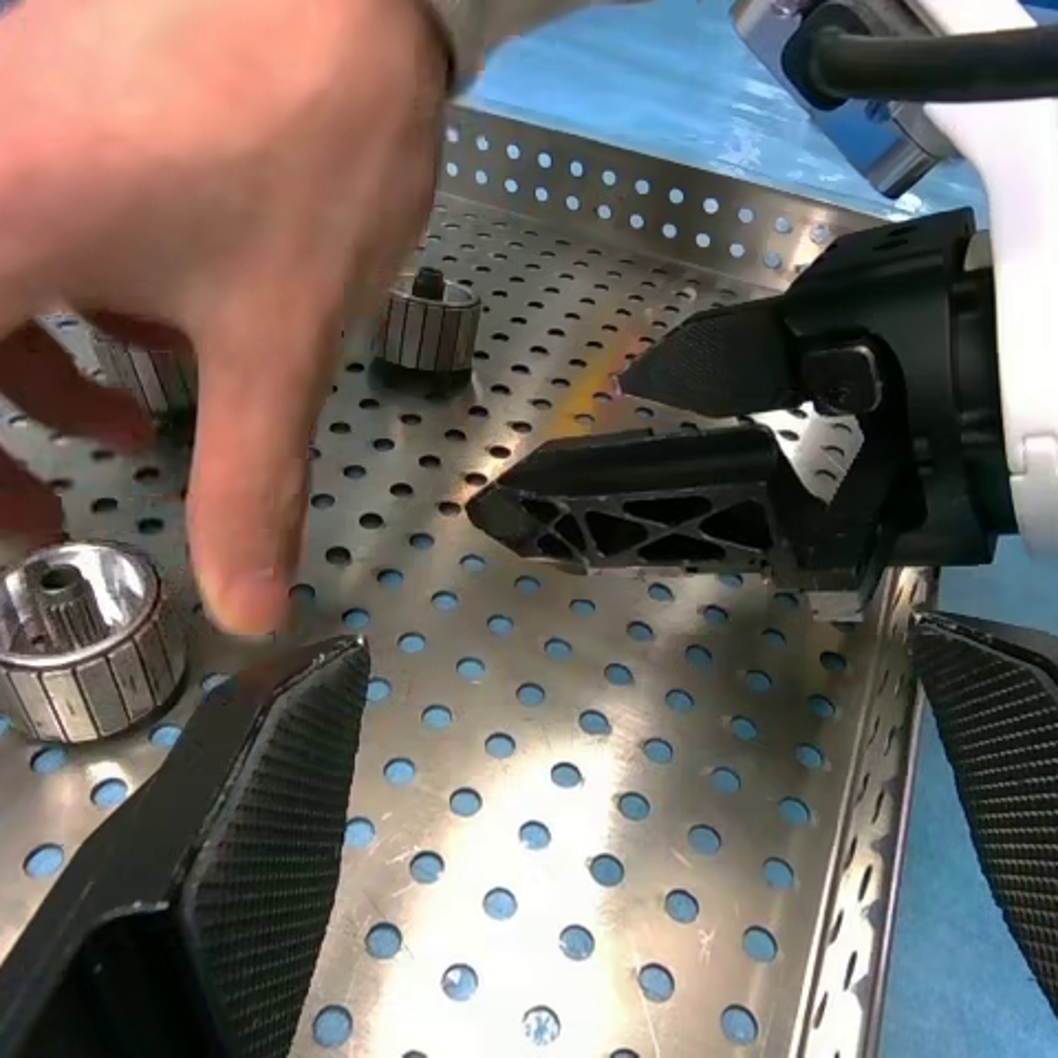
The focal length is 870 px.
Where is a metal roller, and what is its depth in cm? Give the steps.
Location: (73, 629)
Endpoints: (39, 551), (114, 732)
Apparent size = √((114 − 39)² + (732 − 551)²) = 196 px
Actual size ≈ 3.9 cm
Distance = focal length × actual size / apparent size = 870 × 3.9 / 196 = 17.3 cm
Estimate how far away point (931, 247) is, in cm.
14.7
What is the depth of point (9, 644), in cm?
16.2
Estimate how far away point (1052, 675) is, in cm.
7.9
